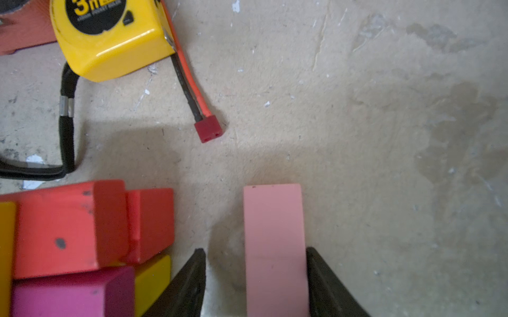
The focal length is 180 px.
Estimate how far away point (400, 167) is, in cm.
10.0
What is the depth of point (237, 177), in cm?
10.6
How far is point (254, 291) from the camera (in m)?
0.081
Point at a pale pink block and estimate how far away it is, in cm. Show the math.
Position in the image: (274, 241)
Edges: (245, 252), (306, 250)
Apparent size = √((306 - 245)² + (252 - 250)²) = 61 px
Actual size ≈ 2.8 cm
Distance from the camera = focal length × actual size / apparent size = 180 × 2.8 / 61 = 8.3 cm
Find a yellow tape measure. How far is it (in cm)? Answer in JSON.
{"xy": [110, 36], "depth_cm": 9.4}
